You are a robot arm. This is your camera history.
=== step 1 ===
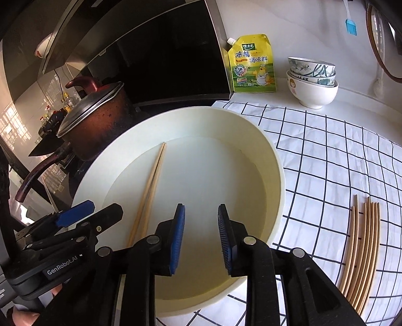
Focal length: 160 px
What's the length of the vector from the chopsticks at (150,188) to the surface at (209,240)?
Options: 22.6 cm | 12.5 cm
12.5 cm

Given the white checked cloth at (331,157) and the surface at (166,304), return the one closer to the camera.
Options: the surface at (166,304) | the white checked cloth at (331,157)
the surface at (166,304)

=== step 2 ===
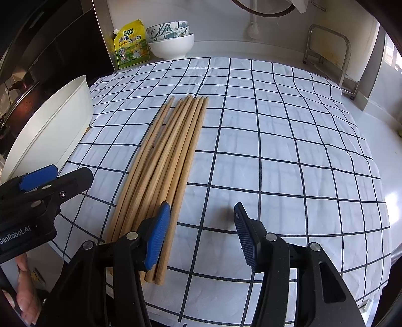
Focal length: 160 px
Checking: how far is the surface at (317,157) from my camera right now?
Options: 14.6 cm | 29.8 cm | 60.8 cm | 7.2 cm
14.6 cm

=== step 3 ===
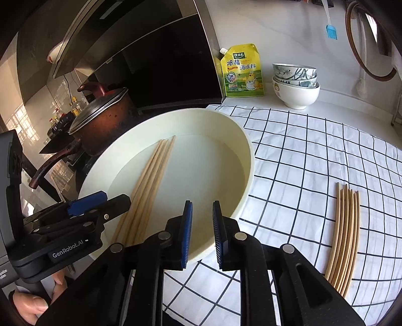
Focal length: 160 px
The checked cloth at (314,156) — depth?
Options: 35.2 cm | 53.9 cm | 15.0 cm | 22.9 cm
22.9 cm

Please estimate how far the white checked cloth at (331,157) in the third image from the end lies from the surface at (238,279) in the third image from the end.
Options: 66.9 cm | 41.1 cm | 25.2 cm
25.2 cm

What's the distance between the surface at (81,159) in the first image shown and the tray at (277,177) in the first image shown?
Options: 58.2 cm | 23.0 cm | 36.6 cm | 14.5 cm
36.6 cm

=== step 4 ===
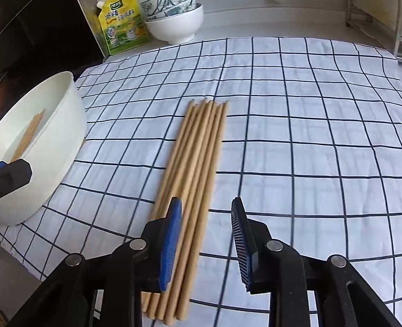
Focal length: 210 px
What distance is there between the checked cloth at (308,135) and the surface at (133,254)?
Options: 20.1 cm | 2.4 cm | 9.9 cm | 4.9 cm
20.1 cm

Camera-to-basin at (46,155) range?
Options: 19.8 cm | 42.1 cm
19.8 cm

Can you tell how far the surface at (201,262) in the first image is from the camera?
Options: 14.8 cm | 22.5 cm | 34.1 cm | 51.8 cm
14.8 cm

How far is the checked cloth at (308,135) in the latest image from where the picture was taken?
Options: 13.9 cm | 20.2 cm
20.2 cm

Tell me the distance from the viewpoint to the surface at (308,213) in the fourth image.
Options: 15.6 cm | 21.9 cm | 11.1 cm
15.6 cm

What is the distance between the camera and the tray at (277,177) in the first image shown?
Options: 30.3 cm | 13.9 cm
13.9 cm

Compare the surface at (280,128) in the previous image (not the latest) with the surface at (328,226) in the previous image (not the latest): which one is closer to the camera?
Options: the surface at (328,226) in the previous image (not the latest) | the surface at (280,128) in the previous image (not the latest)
the surface at (328,226) in the previous image (not the latest)

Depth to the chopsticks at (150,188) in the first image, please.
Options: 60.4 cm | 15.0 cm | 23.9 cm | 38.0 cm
23.9 cm

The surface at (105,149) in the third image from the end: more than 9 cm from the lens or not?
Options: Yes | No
Yes

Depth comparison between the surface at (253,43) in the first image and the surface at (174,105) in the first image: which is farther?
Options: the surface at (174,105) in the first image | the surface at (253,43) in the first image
the surface at (174,105) in the first image

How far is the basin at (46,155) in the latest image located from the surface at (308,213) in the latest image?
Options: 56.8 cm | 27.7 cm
27.7 cm

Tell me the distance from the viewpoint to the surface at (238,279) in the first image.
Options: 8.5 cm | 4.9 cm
8.5 cm

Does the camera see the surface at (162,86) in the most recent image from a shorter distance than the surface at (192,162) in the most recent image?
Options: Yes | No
No

